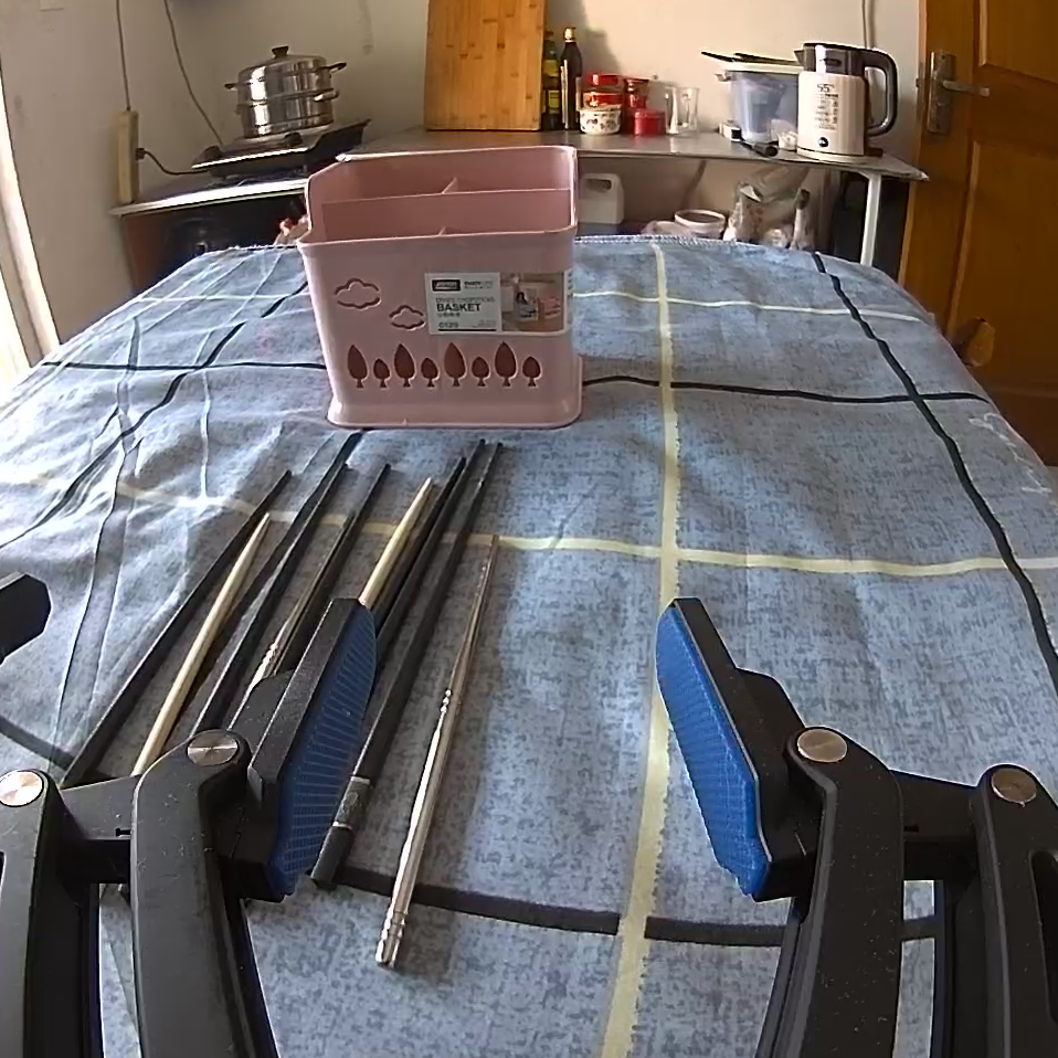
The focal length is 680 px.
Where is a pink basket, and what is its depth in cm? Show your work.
Location: (437, 260)
Edges: (310, 291), (569, 285)
Apparent size = √((569 − 310)² + (291 − 285)²) = 259 px
Physical size ≈ 13.9 cm
Depth = focal length × physical size / apparent size = 680 × 13.9 / 259 = 36.5 cm
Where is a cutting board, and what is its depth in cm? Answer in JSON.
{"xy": [487, 16], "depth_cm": 146.4}
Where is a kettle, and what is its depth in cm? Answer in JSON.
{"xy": [831, 85], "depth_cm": 106.3}
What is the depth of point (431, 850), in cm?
17.4
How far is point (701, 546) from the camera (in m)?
0.281
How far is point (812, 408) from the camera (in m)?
0.373
